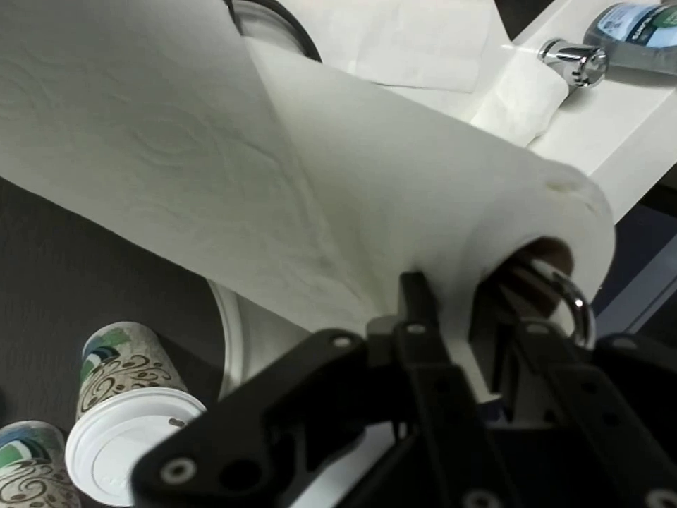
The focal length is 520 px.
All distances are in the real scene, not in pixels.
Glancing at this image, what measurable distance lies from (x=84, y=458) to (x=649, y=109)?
591 millimetres

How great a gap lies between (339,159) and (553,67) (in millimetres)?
457

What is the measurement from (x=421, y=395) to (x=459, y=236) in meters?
0.068

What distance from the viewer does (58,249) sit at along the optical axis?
1.262ft

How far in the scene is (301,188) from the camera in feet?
0.594

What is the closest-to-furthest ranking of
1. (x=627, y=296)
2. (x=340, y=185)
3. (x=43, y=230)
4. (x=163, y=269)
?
(x=340, y=185) < (x=43, y=230) < (x=163, y=269) < (x=627, y=296)

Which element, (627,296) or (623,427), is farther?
(627,296)

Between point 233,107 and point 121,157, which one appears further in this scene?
point 121,157

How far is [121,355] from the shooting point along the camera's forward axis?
386mm

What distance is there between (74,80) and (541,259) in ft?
0.597

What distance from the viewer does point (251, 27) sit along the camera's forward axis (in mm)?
386

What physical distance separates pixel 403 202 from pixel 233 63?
0.079 m

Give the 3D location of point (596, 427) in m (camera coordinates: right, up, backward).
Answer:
(0.043, -0.029, -0.086)

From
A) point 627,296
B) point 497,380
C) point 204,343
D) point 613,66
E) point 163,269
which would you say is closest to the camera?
point 497,380

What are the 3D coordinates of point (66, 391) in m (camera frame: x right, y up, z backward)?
(-0.225, -0.114, -0.434)

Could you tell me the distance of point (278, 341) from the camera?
1.763 ft

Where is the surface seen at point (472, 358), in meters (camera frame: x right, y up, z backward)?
(0.043, -0.034, -0.166)

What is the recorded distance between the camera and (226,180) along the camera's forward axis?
0.190m

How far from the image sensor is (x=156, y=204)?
20.5 cm

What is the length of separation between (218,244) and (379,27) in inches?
12.77

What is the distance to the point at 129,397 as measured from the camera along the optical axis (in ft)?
1.094

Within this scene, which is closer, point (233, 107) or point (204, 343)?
point (233, 107)

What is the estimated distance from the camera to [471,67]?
0.515 meters
